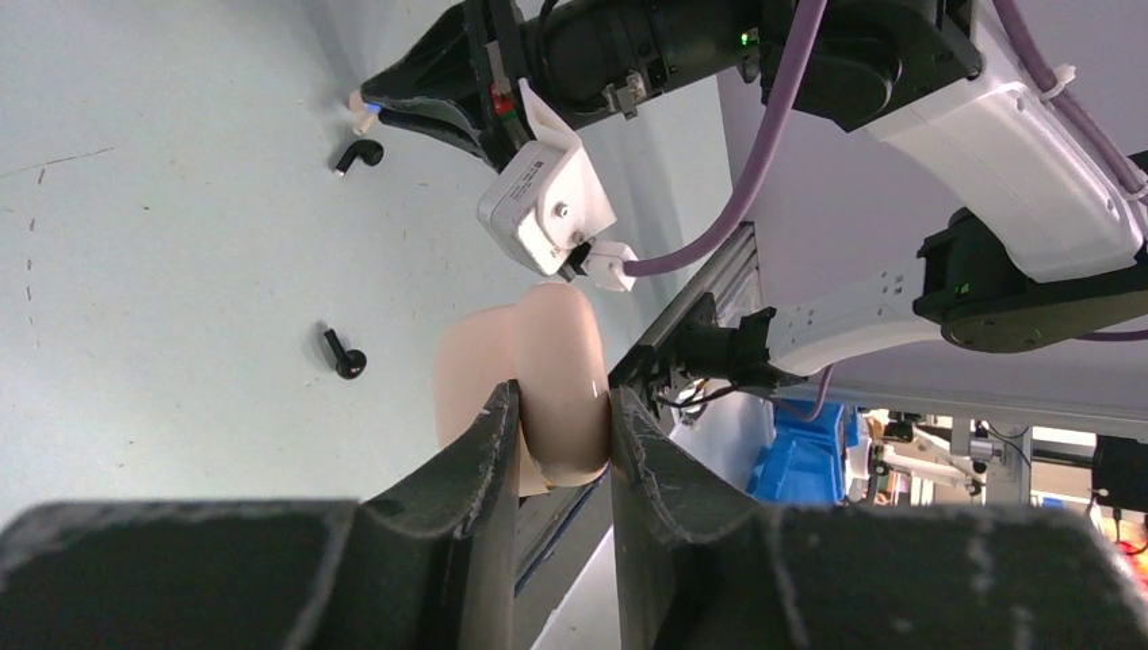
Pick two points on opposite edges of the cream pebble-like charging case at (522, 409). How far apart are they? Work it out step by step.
Actual size ≈ 4.8 cm
Opposite edges: (513, 305), (530, 494)
Size in pixels = √((530 - 513)² + (494 - 305)²) = 190 px
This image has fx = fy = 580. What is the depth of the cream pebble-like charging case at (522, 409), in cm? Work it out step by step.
Depth = focal length · actual size / size in pixels = 580 · 4.8 / 190 = 14.7 cm
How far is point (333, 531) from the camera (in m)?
0.037
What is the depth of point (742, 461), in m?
0.935
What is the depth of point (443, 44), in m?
0.306
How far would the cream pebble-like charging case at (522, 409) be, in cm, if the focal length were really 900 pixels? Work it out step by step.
Depth = focal length · actual size / size in pixels = 900 · 4.8 / 190 = 22.7 cm
